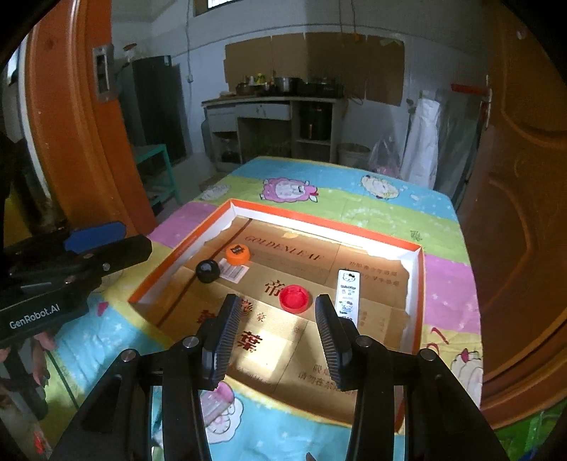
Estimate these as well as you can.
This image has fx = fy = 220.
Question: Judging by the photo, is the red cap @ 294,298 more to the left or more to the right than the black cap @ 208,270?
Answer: right

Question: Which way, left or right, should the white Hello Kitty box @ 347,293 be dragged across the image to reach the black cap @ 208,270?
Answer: left

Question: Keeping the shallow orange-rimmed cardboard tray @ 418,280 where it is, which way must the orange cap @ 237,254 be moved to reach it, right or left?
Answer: right

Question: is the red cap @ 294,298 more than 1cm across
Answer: yes

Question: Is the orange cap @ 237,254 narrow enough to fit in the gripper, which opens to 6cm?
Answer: yes

